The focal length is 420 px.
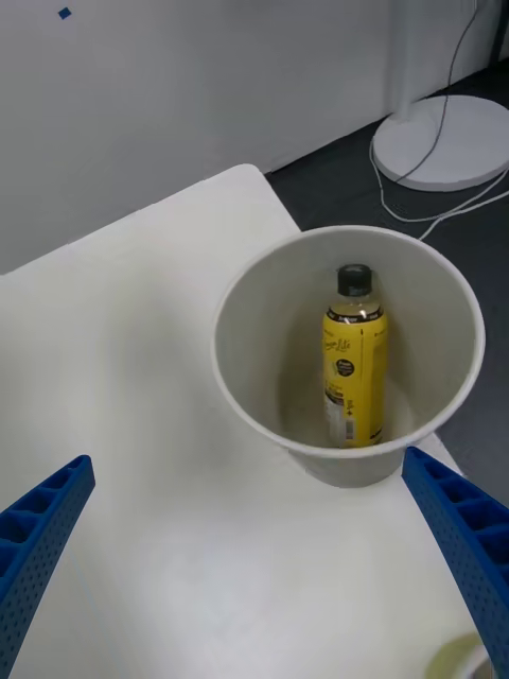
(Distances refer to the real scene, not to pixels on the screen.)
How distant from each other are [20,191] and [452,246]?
1.576 metres

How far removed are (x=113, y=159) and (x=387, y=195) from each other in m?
1.081

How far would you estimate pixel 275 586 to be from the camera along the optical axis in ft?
1.458

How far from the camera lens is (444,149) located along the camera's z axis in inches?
66.08

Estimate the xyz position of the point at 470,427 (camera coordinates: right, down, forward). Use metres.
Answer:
(0.615, 0.236, 1.155)

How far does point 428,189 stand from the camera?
1.636 metres

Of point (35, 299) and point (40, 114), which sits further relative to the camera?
point (40, 114)

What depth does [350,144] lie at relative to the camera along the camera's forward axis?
6.249ft

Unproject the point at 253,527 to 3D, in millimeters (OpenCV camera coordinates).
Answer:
(5, 214, 479)

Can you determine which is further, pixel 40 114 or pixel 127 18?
pixel 40 114

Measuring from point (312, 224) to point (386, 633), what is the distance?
151.1 cm

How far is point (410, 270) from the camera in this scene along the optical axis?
0.363 m

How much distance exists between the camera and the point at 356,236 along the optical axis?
1.210 ft

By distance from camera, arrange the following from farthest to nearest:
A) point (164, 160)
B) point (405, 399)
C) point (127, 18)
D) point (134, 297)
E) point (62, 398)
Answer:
point (164, 160)
point (127, 18)
point (134, 297)
point (62, 398)
point (405, 399)

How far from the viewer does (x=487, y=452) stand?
1.110 meters

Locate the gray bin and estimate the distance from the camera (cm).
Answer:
[249, 350], 40.7 cm

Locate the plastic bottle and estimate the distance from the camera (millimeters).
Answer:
(354, 372), 401 millimeters

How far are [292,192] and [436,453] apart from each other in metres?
1.566

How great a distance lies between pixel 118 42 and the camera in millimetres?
1274
